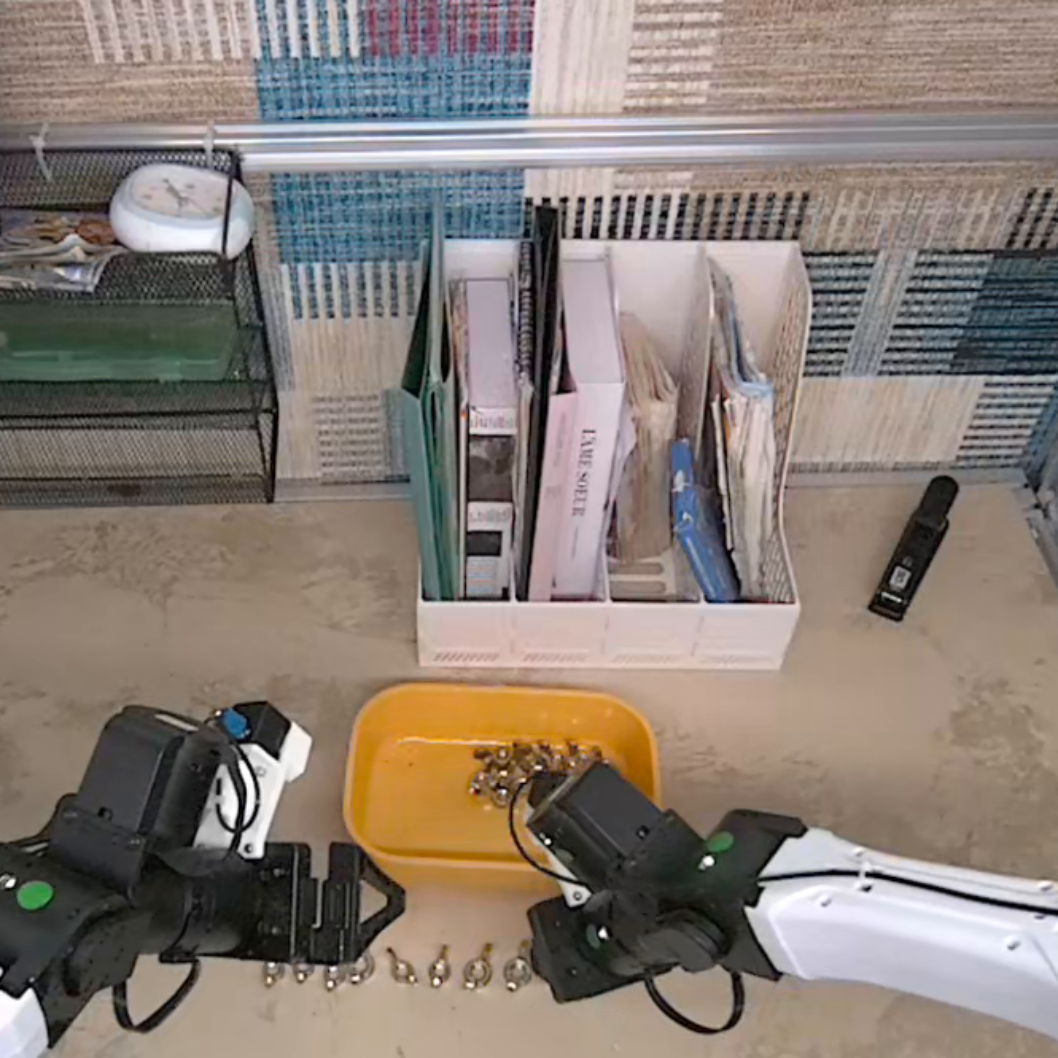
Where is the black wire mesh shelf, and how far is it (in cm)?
(132, 388), 116.2 cm
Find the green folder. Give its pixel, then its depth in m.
(428, 387), 0.856 m
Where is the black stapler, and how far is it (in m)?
(917, 556), 1.121 m
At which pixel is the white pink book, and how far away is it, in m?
(576, 490), 1.015 m
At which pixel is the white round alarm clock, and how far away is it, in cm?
(159, 207), 90.9 cm
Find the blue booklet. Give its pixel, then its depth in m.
(700, 536), 0.988 m
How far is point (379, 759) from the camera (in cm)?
102.4
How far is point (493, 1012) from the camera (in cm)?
90.2
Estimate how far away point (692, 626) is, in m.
1.05
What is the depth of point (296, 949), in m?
0.66
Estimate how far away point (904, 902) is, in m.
0.56
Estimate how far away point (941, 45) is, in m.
0.93
